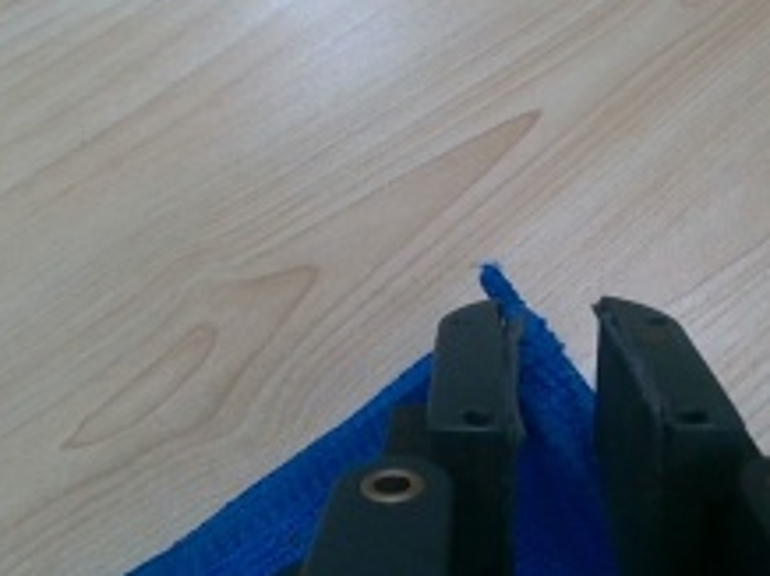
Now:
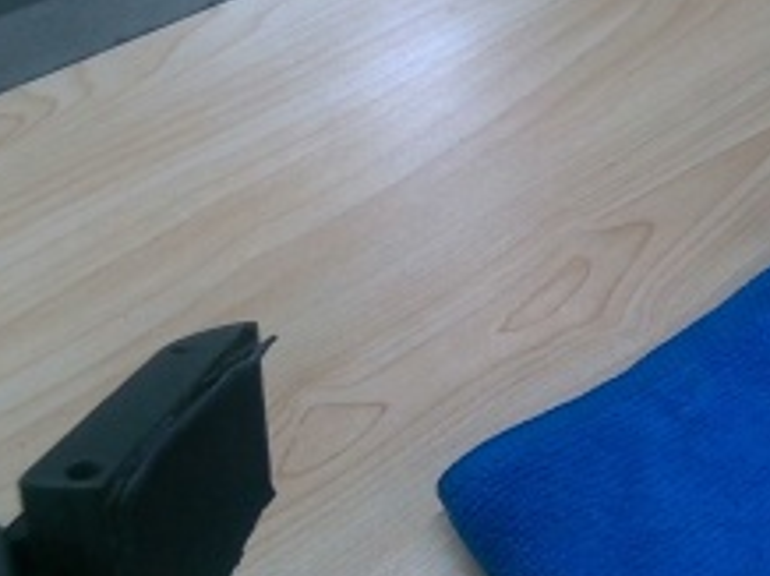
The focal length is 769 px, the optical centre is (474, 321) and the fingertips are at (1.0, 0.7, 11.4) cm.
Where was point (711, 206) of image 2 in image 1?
[404, 241]
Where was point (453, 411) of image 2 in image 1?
out of view
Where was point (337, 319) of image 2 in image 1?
out of view
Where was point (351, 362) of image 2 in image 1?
out of view
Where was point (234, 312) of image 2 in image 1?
out of view
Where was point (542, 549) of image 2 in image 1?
out of view
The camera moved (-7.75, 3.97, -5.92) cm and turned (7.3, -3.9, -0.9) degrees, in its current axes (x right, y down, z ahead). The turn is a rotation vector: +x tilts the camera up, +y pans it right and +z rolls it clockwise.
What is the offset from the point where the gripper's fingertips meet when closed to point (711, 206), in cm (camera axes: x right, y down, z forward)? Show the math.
Match in image 1: (404, 241)
Lens distortion: small
With the camera's turn undone = (404, 241) rotated by (-7.3, 3.9, 0.9) degrees = (457, 339)
Disparity in x = 457 - 711 = -254 px
Pixels from centre = 457 - 474 = -17 px
Depth = (focal length × move right - pixels from centre × move ahead) / disparity = (769 × (-7.75) - (-17) × (-5.92)) / (-254) = (-5959.75 - 100.64) / (-254) = -6060.39 / (-254) = 23.9 cm
Right of the camera = (x - centre x) × depth / focal length = (711 - 474) × 23.9 / 769 = 7.4 cm
Down from the camera = (y - centre y) × depth / focal length = (206 - 321) × 23.9 / 769 = -3.6 cm
Offset = (right, down, depth) - fingertips = (7.4, -3.6, 23.9) - (1.0, 0.7, 11.4) = (6.4, -4.3, 12.5) cm
Would the fingertips close on that exact spot? no
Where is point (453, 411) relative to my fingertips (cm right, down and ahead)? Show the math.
Match in image 1: out of view, so can't triangulate
Estimated depth ≈ 19.5 cm
Right of the camera = (x - centre x) × depth / focal length = (453 - 474) × 19.5 / 769 = -0.5 cm
Down from the camera = (y - centre y) × depth / focal length = (411 - 321) × 19.5 / 769 = 2.3 cm
Offset = (right, down, depth) - fingertips = (-0.5, 2.3, 19.5) - (1.0, 0.7, 11.4) = (-1.5, 1.6, 8.1) cm
Would the fingertips close on that exact spot? no
